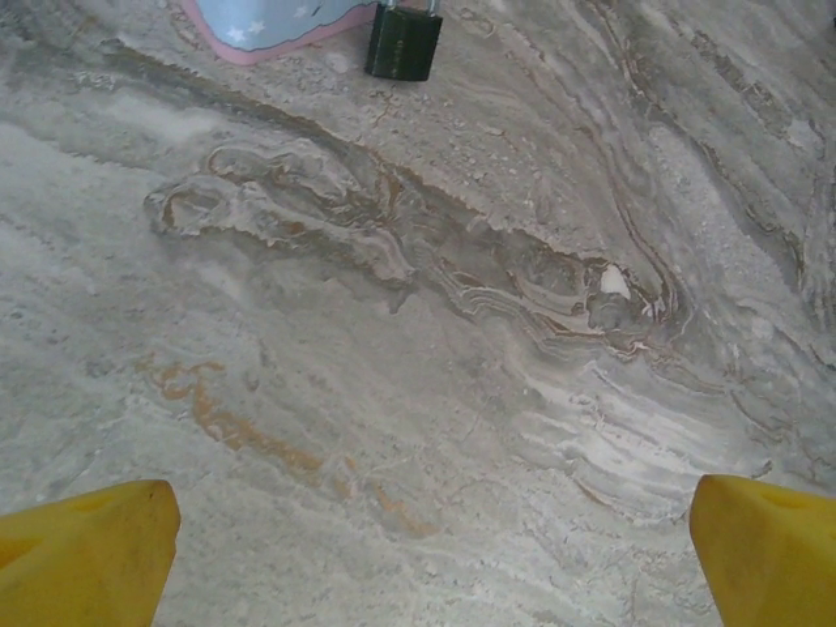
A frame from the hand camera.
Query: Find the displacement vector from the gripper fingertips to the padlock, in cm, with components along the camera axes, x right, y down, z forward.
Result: (-1.0, -15.8, 13.0)
